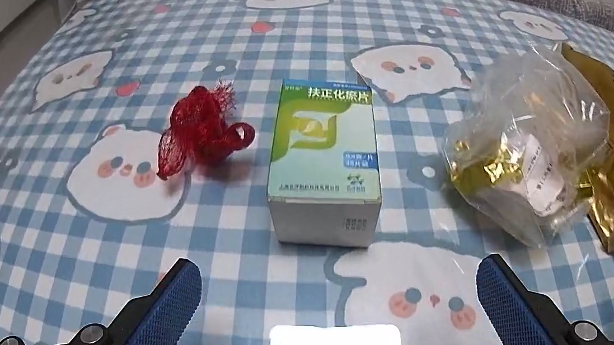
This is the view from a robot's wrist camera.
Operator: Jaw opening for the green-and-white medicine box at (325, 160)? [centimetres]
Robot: Somewhere near 4.8 cm.
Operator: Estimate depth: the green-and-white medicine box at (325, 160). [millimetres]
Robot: The depth is 151 mm.
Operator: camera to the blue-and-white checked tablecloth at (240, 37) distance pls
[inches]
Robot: Approximately 12.1 in.
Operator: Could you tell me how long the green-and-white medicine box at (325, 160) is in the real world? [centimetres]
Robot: It's about 8.4 cm long.
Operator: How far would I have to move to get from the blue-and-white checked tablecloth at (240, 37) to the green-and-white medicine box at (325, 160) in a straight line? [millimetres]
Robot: Roughly 218 mm in a straight line.
